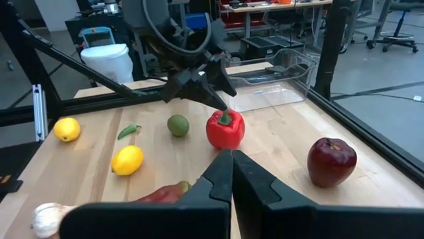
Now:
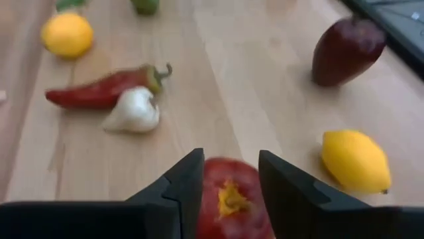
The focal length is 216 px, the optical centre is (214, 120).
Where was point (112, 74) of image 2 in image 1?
[158, 190]
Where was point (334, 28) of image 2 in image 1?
[316, 145]
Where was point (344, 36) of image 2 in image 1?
[324, 151]
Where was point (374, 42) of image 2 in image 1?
[347, 156]
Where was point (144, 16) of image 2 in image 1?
[177, 137]
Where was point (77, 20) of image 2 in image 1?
[134, 150]
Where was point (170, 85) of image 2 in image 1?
hidden
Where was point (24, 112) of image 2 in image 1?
hidden
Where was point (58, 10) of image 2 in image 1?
[118, 138]
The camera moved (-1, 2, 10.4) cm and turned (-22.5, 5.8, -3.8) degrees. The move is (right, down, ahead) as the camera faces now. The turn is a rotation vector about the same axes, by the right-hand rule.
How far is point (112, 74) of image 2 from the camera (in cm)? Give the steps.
Same point in image 1: (158, 190)
Lens distortion: small
Corrected for the turn = (158, 190) rotated by (22.5, -5.8, 3.8) degrees = (135, 99)
Parallax in y = 99 - 74 = 25 px
Pixels from centre = 99 - 120 = -21 px
Depth = (focal length · move down - pixels from centre · move ahead) / parallax = (216 · 2 - (-21) · 10.4) / 25 = (432 - (-218.4)) / 25 = 650.4 / 25 = 26.0 cm
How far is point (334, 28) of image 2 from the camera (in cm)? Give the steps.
Same point in image 1: (316, 145)
Lens distortion: small
Corrected for the turn = (316, 145) rotated by (22.5, -5.8, 3.8) degrees = (293, 65)
Parallax in x = 293 - 334 = -41 px
Pixels from centre = 293 - 214 = 79 px
Depth = (focal length · move right - pixels from centre · move ahead) / parallax = (216 · (-1) - 79 · 10.4) / (-41) = (-216 - 821.6) / (-41) = -1037.6 / (-41) = 25.3 cm
